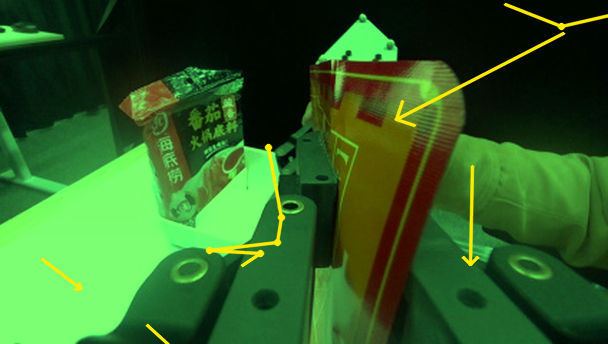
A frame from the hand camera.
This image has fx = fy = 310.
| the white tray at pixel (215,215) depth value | 0.41 meters |
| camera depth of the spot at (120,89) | 1.35 meters |
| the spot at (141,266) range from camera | 0.37 meters |
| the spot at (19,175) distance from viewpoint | 1.54 meters |
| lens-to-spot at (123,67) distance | 1.31 meters |
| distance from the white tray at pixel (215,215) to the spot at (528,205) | 0.36 meters |
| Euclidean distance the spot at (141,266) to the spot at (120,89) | 1.24 meters |
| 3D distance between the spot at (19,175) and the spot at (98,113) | 0.96 meters |
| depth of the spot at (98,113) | 2.36 meters |
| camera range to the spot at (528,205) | 0.33 meters |
